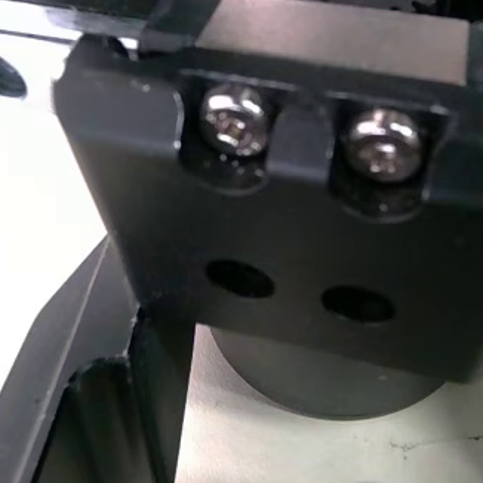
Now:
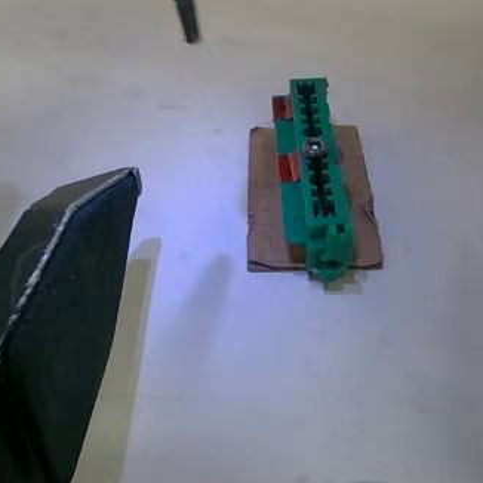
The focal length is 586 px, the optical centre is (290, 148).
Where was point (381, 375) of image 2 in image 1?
out of view
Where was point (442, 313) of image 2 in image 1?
out of view
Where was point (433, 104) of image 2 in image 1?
out of view
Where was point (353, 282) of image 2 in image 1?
out of view
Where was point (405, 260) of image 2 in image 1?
out of view
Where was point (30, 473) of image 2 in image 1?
on the gripper
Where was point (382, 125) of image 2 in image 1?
out of view
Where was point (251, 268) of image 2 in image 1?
out of view
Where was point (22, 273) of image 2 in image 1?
on the gripper
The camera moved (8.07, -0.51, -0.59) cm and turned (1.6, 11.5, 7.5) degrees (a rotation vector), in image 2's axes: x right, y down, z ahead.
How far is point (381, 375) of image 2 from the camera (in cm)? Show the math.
Same point in image 1: out of view, so can't triangulate
Depth ≈ 9.8 cm
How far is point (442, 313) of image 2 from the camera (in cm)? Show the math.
Same point in image 1: out of view, so can't triangulate
Depth ≈ 10.6 cm
